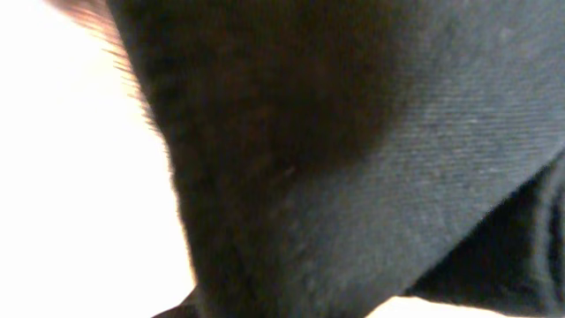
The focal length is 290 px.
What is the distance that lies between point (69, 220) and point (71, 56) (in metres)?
0.118

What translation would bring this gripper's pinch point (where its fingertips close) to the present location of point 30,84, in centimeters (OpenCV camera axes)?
(-11.7, -6.9, 3.7)

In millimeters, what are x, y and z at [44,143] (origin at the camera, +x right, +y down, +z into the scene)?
(-128, -9, 152)

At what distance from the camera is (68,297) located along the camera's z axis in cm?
24.7

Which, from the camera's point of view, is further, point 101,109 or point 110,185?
point 110,185

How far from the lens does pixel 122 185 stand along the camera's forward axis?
0.171 meters

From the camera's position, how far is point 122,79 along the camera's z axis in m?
0.131

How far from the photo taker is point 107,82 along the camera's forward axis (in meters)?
0.132

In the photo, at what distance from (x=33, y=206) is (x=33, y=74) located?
3.78 inches

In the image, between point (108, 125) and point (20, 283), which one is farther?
point (20, 283)

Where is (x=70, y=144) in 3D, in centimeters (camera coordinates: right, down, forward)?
(-11.5, -0.8, 15.3)

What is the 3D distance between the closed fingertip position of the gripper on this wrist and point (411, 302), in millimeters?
230

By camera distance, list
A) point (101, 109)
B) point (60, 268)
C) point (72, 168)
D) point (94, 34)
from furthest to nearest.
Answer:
point (60, 268) > point (72, 168) > point (101, 109) > point (94, 34)

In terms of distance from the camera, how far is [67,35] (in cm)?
12.0

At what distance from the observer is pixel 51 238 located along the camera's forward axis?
0.654 ft

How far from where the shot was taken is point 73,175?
16.6 cm

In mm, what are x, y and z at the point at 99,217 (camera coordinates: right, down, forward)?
(-121, 38, 187)

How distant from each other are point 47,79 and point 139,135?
0.045m

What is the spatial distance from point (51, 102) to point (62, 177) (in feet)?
0.164

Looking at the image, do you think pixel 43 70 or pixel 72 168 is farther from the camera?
pixel 72 168

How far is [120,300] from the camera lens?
0.252 m

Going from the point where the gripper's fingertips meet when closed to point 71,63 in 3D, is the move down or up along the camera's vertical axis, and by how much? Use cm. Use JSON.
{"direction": "up", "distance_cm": 7.7}

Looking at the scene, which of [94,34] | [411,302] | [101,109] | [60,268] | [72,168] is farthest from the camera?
[411,302]

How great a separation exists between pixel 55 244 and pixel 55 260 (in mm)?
21

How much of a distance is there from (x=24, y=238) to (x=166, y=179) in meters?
0.123

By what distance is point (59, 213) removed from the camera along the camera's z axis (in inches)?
7.25

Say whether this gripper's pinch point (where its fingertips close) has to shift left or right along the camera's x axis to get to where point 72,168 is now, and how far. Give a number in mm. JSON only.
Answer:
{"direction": "left", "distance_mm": 120}
